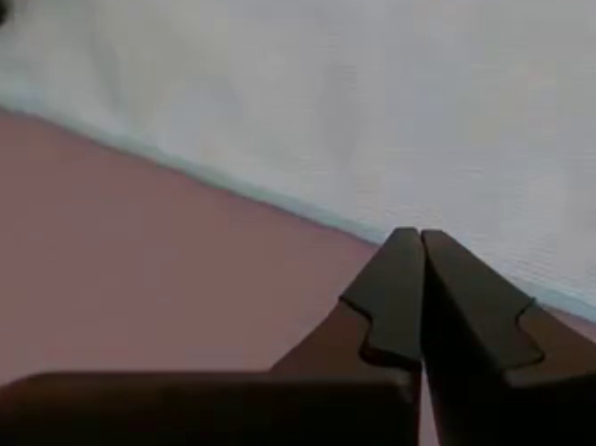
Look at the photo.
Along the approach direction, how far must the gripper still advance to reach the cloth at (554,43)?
14.7 cm.

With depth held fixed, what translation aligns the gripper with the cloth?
7.0 cm to the right and 1.5 cm up.

